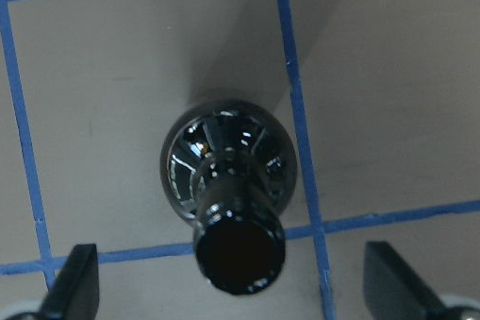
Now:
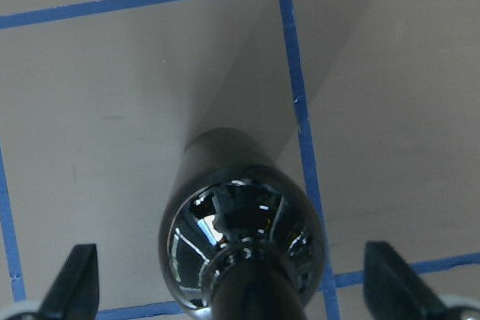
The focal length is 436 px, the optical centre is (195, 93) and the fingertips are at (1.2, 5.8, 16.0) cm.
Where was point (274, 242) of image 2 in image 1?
[255, 155]
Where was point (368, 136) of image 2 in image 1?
[354, 95]
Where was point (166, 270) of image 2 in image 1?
[169, 194]
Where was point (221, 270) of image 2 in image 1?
[205, 176]
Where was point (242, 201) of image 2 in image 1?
[228, 129]
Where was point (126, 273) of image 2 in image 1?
[137, 217]
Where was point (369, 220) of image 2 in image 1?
[354, 172]
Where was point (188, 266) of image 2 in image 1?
[183, 182]
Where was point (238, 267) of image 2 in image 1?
[222, 177]
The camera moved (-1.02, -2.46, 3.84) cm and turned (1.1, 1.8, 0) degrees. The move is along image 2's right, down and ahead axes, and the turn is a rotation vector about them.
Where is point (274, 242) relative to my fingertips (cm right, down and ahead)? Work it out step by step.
In image 1: (255, 155)
Lens distortion: small
Without the rotation = (255, 155) rotated by (-1.1, -1.8, 0) degrees = (241, 163)
Disparity in y = 163 - 242 = -79 px
Pixels from centre = 163 - 93 = 70 px
Depth = (focal length * move down - pixels from centre * move ahead) / disparity = (436 * (-2.46) - 70 * 3.84) / (-79) = (-1072.56 - 268.8) / (-79) = -1341.36 / (-79) = 17.0 cm
Right of the camera = (x - centre x) * depth / focal length = (274 - 195) * 17.0 / 436 = 3.1 cm
Down from the camera = (y - centre y) * depth / focal length = (242 - 93) * 17.0 / 436 = 5.8 cm
Offset = (right, down, depth) - fingertips = (3.1, 5.8, 17.0) - (1.2, 5.8, 16.0) = (1.9, 0.0, 1.0) cm
Between the fingers? maybe
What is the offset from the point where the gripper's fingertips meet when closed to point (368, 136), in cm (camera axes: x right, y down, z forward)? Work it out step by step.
In image 1: (354, 95)
Lens distortion: small
Without the rotation = (354, 95) rotated by (-1.1, -1.8, 0) degrees = (339, 103)
Disparity in y = 103 - 136 = -33 px
Pixels from centre = 103 - 93 = 10 px
Depth = (focal length * move down - pixels from centre * move ahead) / disparity = (436 * (-2.46) - 10 * 3.84) / (-33) = (-1072.56 - 38.4) / (-33) = -1110.96 / (-33) = 33.7 cm
Right of the camera = (x - centre x) * depth / focal length = (368 - 195) * 33.7 / 436 = 13.4 cm
Down from the camera = (y - centre y) * depth / focal length = (136 - 93) * 33.7 / 436 = 3.3 cm
Offset = (right, down, depth) - fingertips = (13.4, 3.3, 33.7) - (1.2, 5.8, 16.0) = (12.2, -2.5, 17.7) cm
Between the fingers? no
